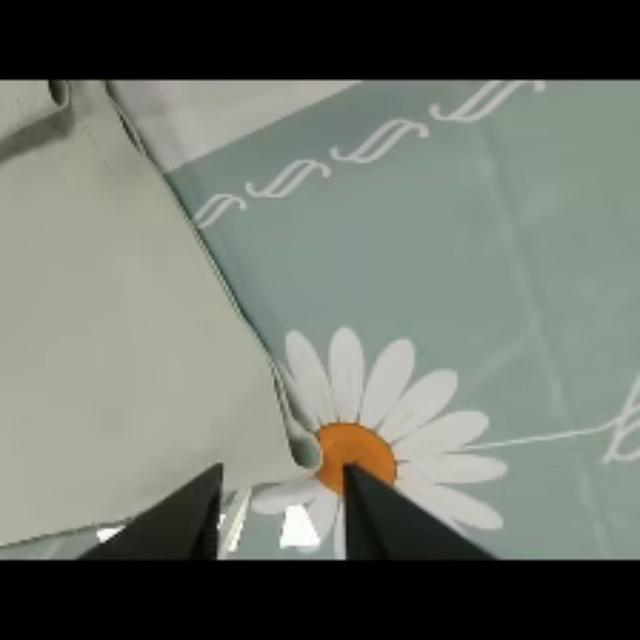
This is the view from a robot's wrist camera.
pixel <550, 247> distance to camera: 215 millimetres
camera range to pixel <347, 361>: 259 millimetres
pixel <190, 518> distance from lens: 152 millimetres
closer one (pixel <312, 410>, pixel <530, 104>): pixel <530, 104>
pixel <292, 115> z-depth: 226 millimetres
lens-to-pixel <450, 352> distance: 242 millimetres
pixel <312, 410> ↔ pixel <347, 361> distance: 29 millimetres
